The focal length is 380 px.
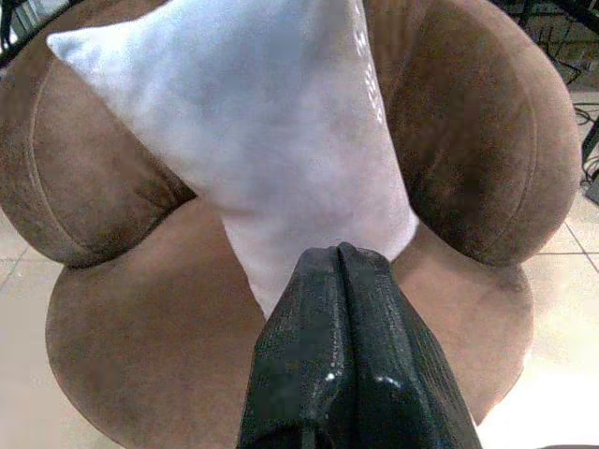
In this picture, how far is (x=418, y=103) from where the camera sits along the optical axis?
57.5 cm

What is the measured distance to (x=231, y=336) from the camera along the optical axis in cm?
47.5

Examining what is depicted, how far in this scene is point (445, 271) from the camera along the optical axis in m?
0.56

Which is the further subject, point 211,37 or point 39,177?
point 39,177

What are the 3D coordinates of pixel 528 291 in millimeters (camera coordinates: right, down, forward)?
(333, 101, 560)

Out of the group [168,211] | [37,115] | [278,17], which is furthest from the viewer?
[168,211]

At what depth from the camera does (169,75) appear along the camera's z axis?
0.27 metres

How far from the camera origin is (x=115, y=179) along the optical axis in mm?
562

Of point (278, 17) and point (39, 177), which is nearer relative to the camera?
point (278, 17)

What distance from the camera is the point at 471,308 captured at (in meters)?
0.52

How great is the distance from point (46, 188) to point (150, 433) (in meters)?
0.34

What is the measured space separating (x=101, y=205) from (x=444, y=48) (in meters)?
0.55

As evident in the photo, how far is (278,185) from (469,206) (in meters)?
0.34

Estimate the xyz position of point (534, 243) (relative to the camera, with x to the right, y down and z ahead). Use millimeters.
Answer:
(323, 28, 528)

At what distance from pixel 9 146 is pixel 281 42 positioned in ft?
1.34

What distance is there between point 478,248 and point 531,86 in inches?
9.27

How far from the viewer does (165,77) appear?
0.881 ft

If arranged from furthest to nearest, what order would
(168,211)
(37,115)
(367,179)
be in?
(168,211) > (37,115) > (367,179)

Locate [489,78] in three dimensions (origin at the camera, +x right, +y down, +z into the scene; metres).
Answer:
(0.248, -0.194, 0.504)

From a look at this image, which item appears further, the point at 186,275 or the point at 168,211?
the point at 168,211

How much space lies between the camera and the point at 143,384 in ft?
1.48

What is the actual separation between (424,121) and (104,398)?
0.57 metres

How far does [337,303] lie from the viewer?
6.8 centimetres
